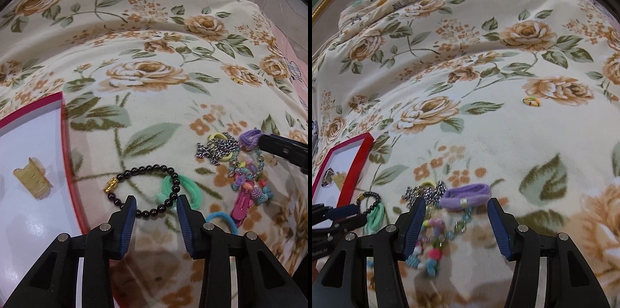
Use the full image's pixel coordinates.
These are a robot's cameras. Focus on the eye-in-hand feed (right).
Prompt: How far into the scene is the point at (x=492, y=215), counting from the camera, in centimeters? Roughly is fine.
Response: 10 cm, roughly.

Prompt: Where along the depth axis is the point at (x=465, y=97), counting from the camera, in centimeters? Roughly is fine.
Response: It's 28 cm away.

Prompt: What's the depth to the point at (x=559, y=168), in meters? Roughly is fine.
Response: Estimated at 0.14 m.

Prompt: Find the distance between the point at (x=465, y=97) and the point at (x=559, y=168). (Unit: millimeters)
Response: roughly 217 mm

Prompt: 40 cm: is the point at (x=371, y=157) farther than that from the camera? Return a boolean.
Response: false

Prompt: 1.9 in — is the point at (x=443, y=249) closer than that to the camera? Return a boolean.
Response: false

